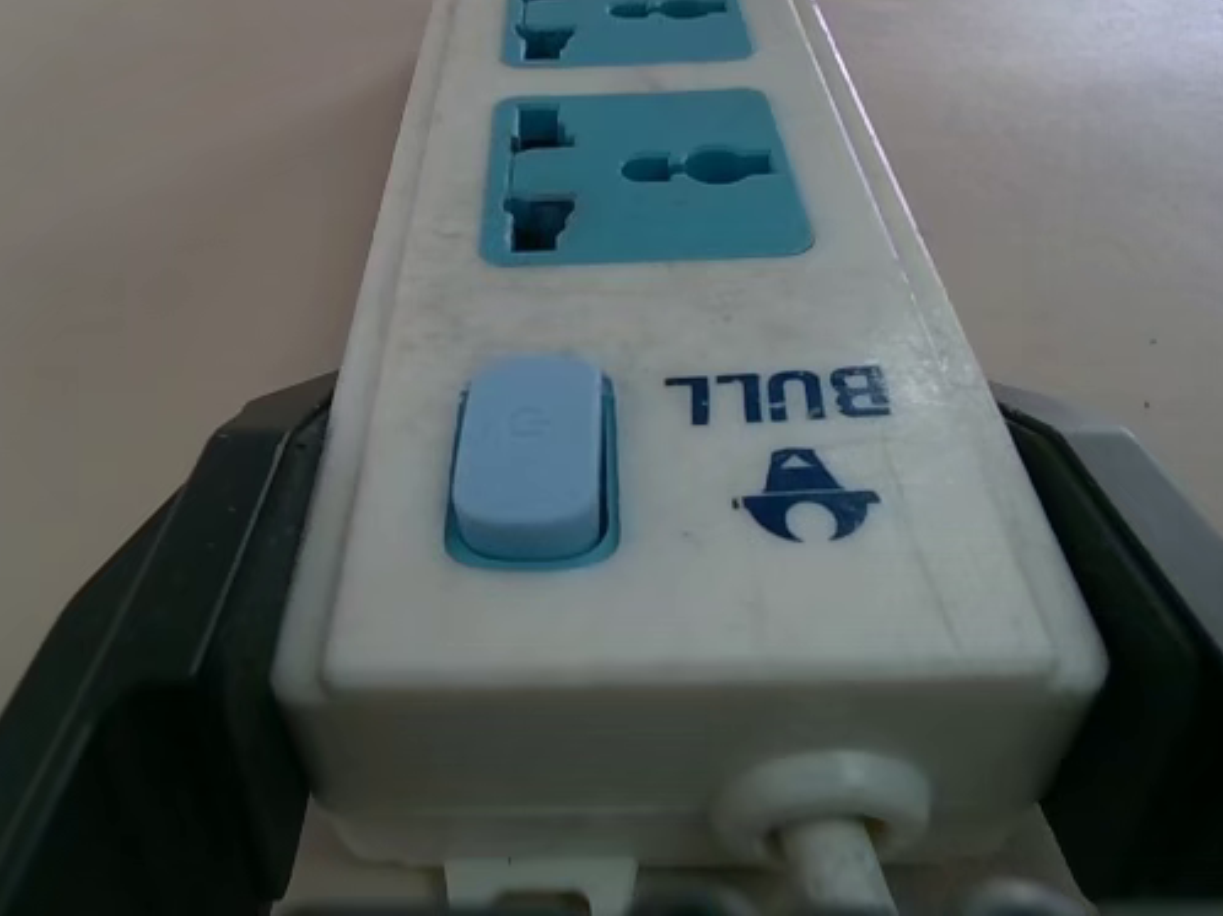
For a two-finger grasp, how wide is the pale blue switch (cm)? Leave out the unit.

1.1

